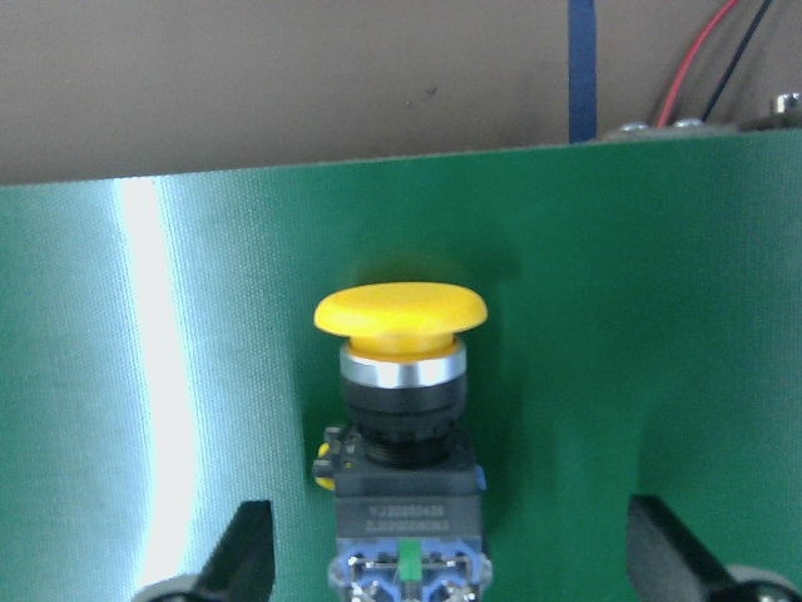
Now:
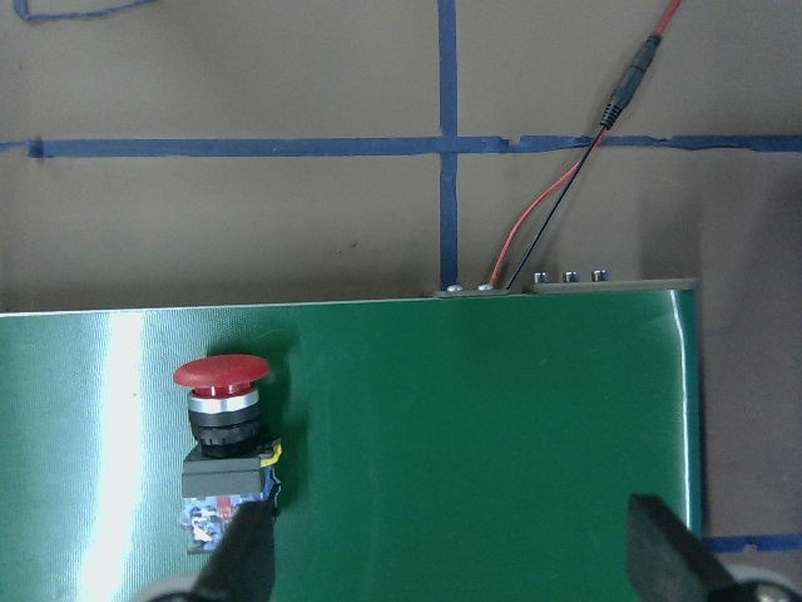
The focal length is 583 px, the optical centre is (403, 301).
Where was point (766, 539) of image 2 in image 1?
out of view
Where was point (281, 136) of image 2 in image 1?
out of view
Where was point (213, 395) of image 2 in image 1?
moved
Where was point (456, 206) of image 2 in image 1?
[594, 21]
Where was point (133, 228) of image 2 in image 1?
[88, 80]
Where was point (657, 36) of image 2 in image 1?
out of view
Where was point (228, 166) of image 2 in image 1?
out of view
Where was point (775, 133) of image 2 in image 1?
out of view
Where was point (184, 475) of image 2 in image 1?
moved
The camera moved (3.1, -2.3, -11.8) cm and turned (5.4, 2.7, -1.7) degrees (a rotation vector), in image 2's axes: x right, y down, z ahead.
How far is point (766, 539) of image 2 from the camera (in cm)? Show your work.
Same point in image 1: out of view, so can't triangulate
Depth by eye ≈ 34.9 cm
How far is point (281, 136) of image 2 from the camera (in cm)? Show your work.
Same point in image 1: out of view, so can't triangulate
Depth by eye ≈ 33.5 cm
